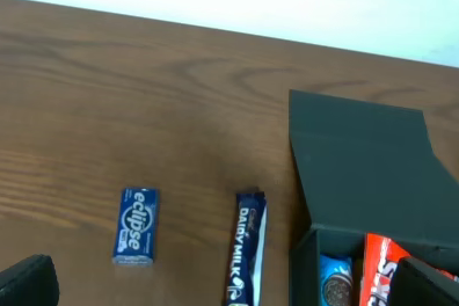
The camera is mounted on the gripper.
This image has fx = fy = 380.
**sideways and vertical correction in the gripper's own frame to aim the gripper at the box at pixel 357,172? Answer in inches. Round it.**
6 in right and 6 in down.

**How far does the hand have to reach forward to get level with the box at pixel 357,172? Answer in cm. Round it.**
About 31 cm.

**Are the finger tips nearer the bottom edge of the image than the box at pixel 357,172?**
Yes.

